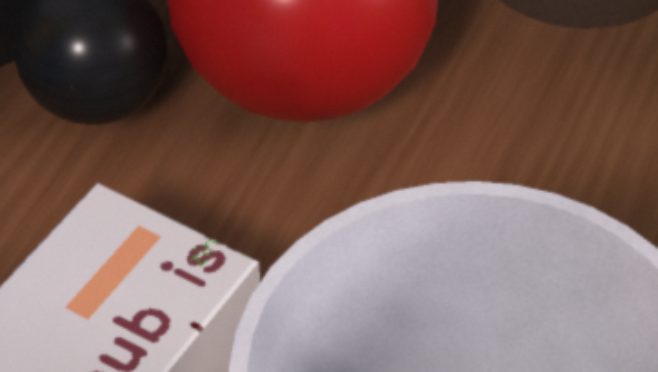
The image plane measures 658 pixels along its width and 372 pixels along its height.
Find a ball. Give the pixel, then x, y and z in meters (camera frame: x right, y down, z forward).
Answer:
[91, 48], at (-0.059, -0.035, 0.474)

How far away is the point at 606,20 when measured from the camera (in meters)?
0.524

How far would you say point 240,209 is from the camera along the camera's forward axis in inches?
19.06

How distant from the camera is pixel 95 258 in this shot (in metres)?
0.428

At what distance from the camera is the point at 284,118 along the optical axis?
1.593ft
